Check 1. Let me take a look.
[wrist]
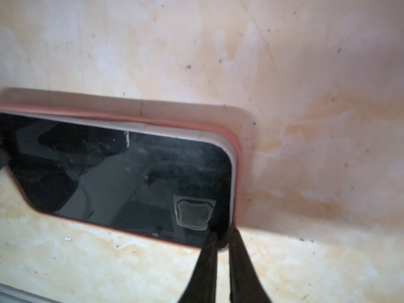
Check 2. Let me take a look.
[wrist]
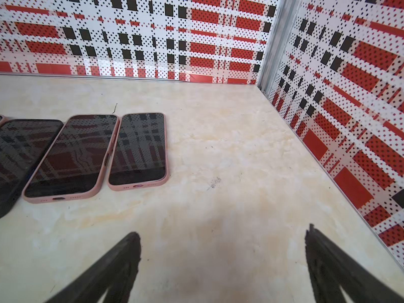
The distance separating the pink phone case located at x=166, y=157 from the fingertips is 179 mm.
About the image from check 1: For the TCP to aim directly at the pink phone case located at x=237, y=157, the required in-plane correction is 8 mm right and 45 mm up.
